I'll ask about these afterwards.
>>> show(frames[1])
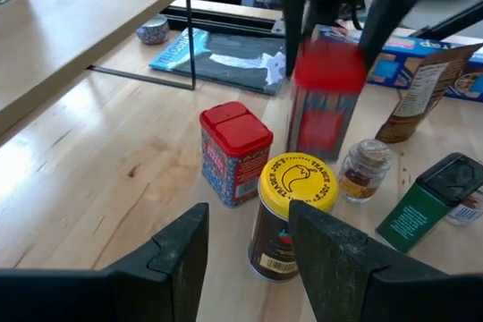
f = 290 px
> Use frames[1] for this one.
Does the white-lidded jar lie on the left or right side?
right
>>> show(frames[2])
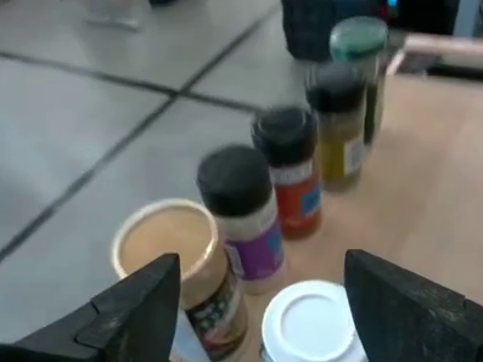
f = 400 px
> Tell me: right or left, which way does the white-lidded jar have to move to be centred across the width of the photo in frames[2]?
left
